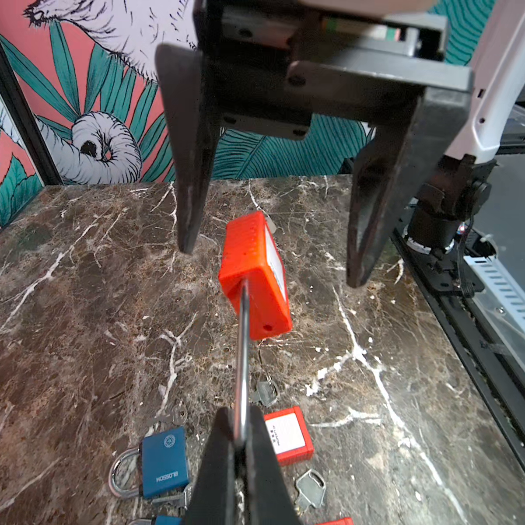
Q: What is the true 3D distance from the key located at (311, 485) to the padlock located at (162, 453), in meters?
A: Approximately 0.135 m.
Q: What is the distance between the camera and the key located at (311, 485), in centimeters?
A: Approximately 25.9 cm.
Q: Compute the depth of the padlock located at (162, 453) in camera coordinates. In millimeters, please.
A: Approximately 268 mm.
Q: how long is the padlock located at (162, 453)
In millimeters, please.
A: Approximately 74 mm.
